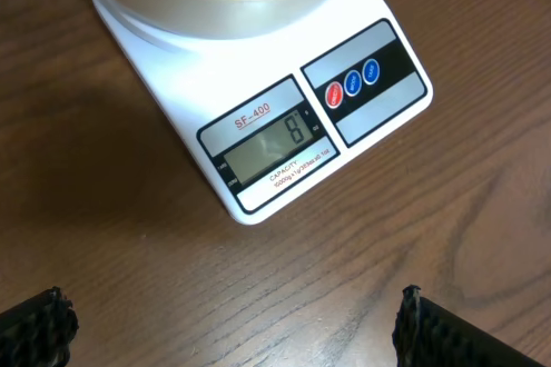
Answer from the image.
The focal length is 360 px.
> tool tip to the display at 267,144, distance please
125 mm.
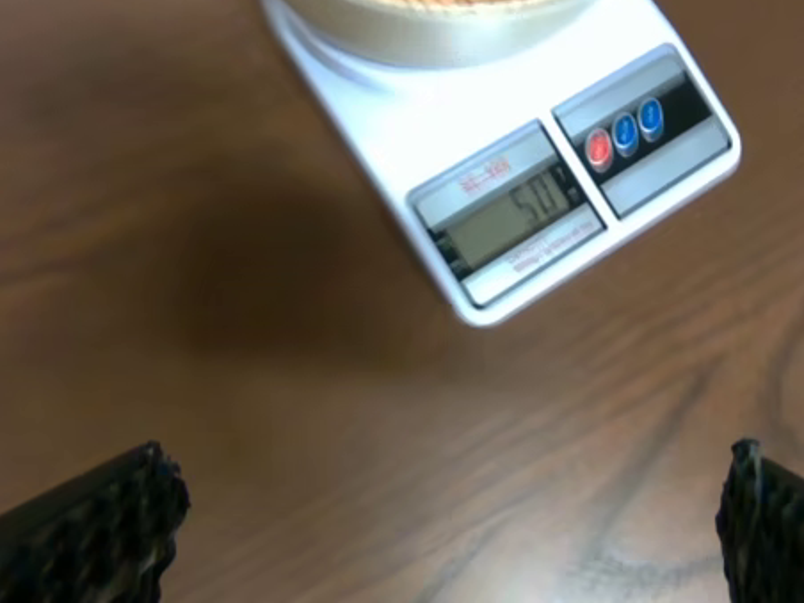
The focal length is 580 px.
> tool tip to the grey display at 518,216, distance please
158 mm.
